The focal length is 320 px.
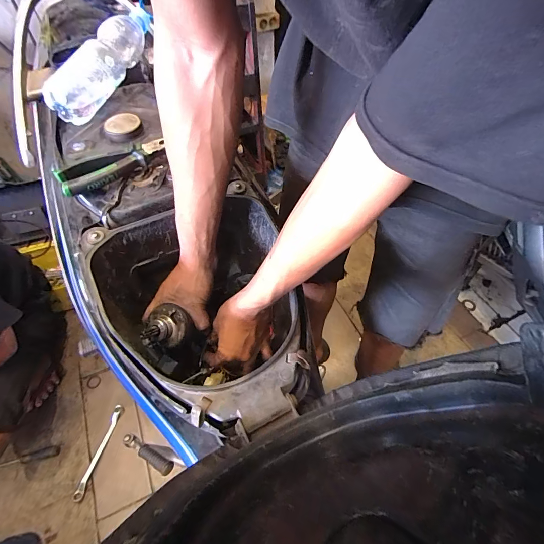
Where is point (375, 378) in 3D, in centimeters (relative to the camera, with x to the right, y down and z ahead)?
(9.4, 9.6, 28.8)

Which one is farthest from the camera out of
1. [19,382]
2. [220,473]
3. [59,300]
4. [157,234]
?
[59,300]

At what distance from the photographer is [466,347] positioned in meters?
1.155

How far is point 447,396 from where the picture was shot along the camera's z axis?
0.215 metres

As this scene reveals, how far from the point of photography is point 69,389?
1084 mm

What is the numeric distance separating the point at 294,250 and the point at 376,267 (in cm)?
36.5

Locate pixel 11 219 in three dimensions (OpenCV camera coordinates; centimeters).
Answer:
(-101.6, -20.3, 123.9)

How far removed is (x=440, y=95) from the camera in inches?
6.38

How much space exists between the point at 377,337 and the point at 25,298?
0.979 meters

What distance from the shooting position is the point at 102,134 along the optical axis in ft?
1.620

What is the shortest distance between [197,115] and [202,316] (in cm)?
26.1

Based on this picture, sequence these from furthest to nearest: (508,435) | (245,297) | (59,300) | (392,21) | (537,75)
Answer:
1. (59,300)
2. (245,297)
3. (392,21)
4. (508,435)
5. (537,75)

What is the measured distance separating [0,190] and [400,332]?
1.495 m

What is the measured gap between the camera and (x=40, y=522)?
0.874 meters

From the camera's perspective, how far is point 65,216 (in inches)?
17.71

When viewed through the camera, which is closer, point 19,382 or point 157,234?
point 157,234

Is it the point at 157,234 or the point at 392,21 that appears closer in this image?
the point at 392,21

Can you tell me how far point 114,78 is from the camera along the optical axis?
1.704ft

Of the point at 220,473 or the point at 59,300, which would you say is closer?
the point at 220,473

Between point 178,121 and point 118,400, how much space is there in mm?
1014

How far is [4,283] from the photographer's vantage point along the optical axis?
2.698 feet

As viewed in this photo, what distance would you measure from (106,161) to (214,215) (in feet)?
0.548

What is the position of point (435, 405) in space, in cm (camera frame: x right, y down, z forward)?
(11.4, 9.4, 22.3)
